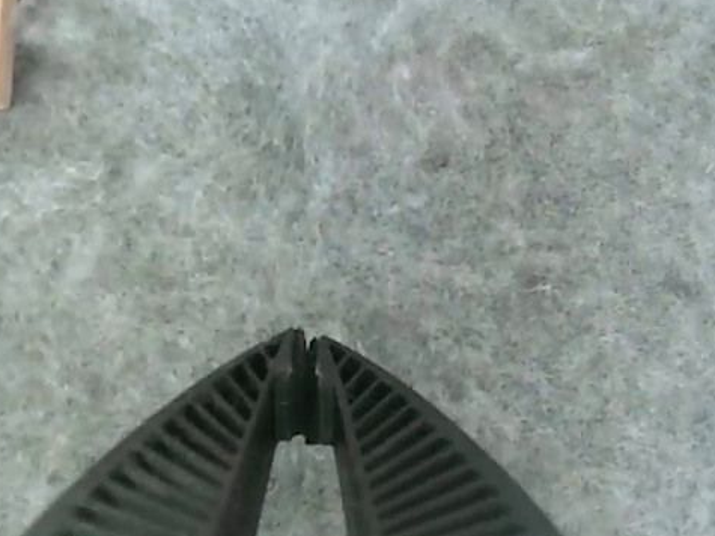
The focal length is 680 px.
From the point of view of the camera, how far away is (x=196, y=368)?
138mm

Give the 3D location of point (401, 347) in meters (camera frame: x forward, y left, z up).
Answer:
(0.149, -0.009, -0.017)

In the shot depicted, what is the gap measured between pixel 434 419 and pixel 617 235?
0.080 meters

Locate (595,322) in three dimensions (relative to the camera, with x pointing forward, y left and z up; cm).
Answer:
(16.0, -5.4, -1.2)

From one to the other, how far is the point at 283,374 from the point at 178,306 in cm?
3.4

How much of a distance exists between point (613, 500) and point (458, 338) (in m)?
0.050

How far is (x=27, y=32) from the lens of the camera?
137 mm

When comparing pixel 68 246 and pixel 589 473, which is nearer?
pixel 68 246

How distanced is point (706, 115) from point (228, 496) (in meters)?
0.146

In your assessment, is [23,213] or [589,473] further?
[589,473]

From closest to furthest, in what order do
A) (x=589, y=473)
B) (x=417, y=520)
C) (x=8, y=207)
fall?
(x=417, y=520), (x=8, y=207), (x=589, y=473)

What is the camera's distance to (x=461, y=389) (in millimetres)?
151

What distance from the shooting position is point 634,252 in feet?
0.538

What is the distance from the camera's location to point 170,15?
5.67 inches

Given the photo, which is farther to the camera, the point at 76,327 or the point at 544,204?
the point at 544,204

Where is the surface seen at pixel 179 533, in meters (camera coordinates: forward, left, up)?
(0.087, 0.022, -0.033)

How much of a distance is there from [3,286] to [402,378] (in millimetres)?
83

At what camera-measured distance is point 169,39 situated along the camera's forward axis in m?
0.144

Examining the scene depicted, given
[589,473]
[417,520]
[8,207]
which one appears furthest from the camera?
[589,473]

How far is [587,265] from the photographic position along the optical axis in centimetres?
16.1

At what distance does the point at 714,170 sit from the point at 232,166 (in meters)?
0.117

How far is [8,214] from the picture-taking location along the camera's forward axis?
133mm

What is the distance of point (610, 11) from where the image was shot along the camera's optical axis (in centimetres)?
16.8
